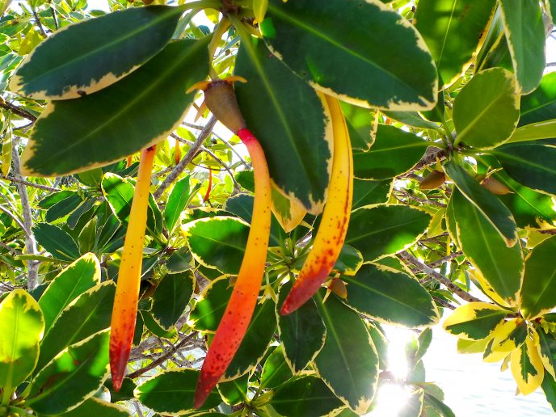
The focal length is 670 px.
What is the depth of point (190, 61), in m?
0.375
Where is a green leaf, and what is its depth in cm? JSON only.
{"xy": [117, 114], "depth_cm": 35.4}
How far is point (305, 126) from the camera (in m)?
0.352
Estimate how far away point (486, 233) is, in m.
0.491
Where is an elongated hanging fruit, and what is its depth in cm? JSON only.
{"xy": [253, 246], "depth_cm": 30.6}
